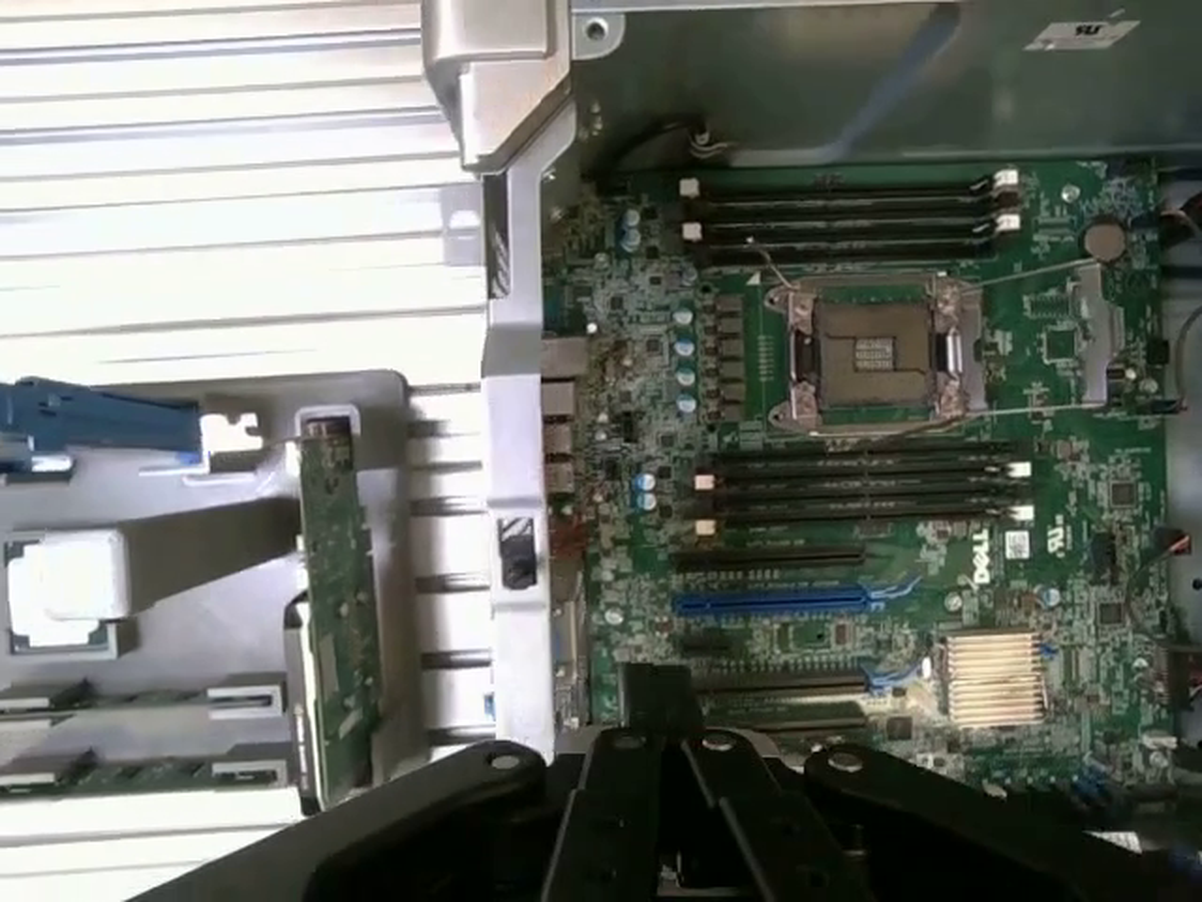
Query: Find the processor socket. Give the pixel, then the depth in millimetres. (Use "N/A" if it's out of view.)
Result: (874, 346), 354 mm
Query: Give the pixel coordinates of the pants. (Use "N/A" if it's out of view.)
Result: N/A
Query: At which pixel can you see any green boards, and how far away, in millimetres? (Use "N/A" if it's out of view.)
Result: (342, 602), 322 mm
